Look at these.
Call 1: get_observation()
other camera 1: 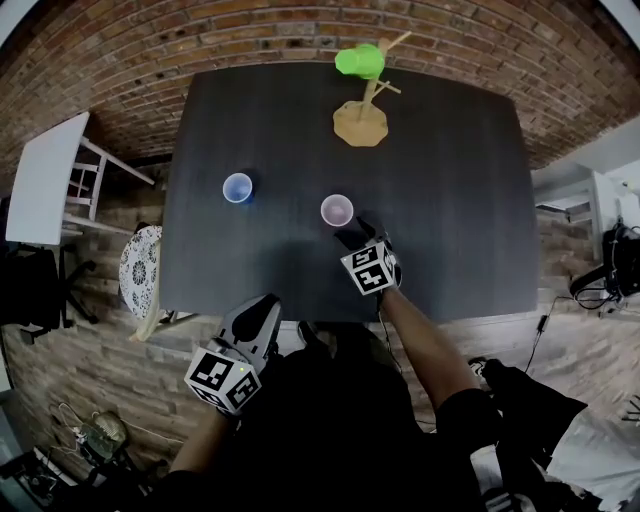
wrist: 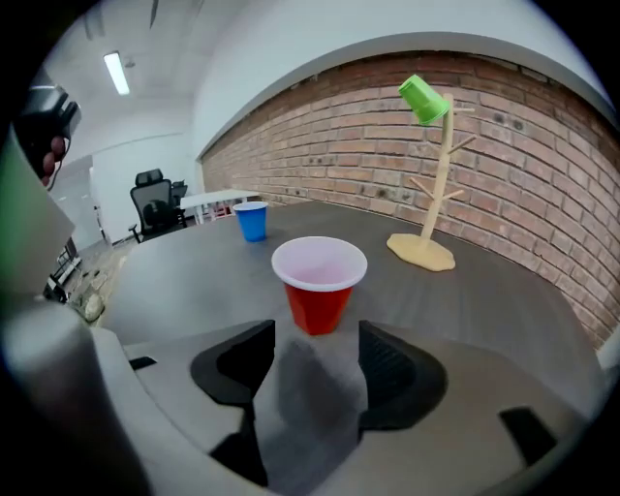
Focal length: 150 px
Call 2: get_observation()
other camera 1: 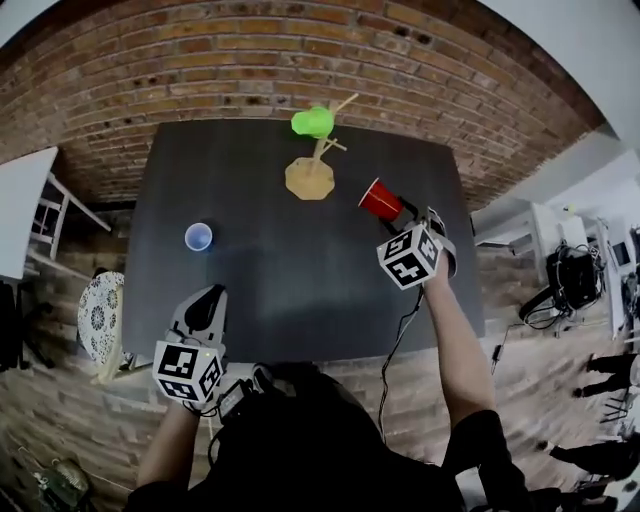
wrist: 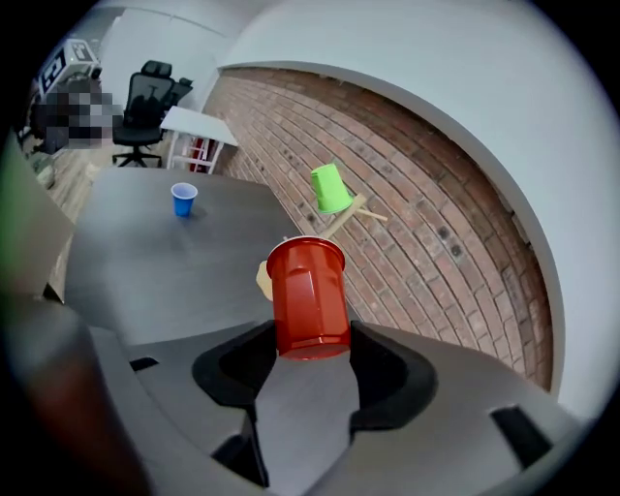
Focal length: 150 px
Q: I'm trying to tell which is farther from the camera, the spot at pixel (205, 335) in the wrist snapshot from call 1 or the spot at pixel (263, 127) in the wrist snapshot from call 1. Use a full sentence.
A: From the camera's viewpoint, the farther of the spot at pixel (205, 335) in the wrist snapshot from call 1 and the spot at pixel (263, 127) in the wrist snapshot from call 1 is the spot at pixel (263, 127) in the wrist snapshot from call 1.
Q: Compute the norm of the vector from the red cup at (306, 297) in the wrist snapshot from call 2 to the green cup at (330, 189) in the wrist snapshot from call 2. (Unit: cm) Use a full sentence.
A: The distance from the red cup at (306, 297) in the wrist snapshot from call 2 to the green cup at (330, 189) in the wrist snapshot from call 2 is 21.8 cm.
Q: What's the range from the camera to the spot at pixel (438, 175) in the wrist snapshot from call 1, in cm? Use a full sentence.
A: Relative to the camera, the spot at pixel (438, 175) in the wrist snapshot from call 1 sits at a depth of 21.9 cm.
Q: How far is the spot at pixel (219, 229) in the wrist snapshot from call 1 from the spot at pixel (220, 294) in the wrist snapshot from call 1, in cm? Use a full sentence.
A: The straight-line distance between the spot at pixel (219, 229) in the wrist snapshot from call 1 and the spot at pixel (220, 294) in the wrist snapshot from call 1 is 28.3 cm.
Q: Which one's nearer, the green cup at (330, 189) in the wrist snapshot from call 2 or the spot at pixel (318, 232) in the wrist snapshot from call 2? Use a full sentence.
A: Between the green cup at (330, 189) in the wrist snapshot from call 2 and the spot at pixel (318, 232) in the wrist snapshot from call 2, the one that comes first in depth is the green cup at (330, 189) in the wrist snapshot from call 2.
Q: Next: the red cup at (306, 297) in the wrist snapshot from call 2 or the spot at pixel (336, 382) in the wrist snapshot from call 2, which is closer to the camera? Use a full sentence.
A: Out of the red cup at (306, 297) in the wrist snapshot from call 2 and the spot at pixel (336, 382) in the wrist snapshot from call 2, closest to the camera is the red cup at (306, 297) in the wrist snapshot from call 2.
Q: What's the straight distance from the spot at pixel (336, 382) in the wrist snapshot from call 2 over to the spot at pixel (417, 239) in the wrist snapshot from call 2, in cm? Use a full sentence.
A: The vector from the spot at pixel (336, 382) in the wrist snapshot from call 2 to the spot at pixel (417, 239) in the wrist snapshot from call 2 has a length of 51.4 cm.
